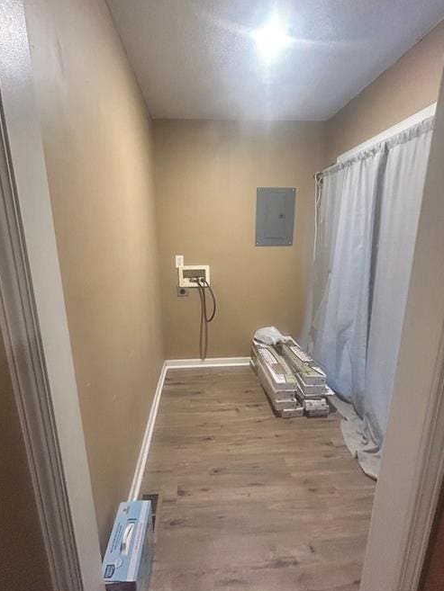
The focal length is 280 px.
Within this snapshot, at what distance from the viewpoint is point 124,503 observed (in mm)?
1163

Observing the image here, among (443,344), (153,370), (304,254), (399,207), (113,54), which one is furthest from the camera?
(304,254)

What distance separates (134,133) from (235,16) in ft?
2.71

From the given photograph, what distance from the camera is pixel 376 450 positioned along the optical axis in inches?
70.5

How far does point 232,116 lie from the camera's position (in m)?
2.54

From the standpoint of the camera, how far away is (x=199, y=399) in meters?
2.43

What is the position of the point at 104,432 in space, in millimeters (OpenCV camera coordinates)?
(-466, 545, 1096)

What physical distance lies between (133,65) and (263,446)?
8.37 feet

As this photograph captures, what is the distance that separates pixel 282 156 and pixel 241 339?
186 centimetres

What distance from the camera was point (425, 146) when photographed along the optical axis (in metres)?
1.49

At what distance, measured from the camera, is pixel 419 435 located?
2.16ft

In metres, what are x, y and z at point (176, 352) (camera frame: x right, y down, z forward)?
(-0.50, 0.62, 3.03)

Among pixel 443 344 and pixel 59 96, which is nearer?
pixel 443 344

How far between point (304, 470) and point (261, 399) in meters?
0.76

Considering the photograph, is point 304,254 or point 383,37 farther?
point 304,254

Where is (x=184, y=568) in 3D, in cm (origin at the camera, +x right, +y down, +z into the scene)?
(-16, 116, 117)

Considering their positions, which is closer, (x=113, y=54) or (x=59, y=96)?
(x=59, y=96)

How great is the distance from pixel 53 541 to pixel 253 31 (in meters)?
2.15

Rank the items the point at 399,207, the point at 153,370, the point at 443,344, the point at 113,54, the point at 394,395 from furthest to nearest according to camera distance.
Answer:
the point at 153,370, the point at 399,207, the point at 113,54, the point at 394,395, the point at 443,344

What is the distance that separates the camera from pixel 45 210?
60 centimetres

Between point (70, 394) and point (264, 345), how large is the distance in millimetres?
2339

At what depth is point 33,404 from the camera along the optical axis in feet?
1.88

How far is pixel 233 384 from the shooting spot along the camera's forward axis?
2.68 metres
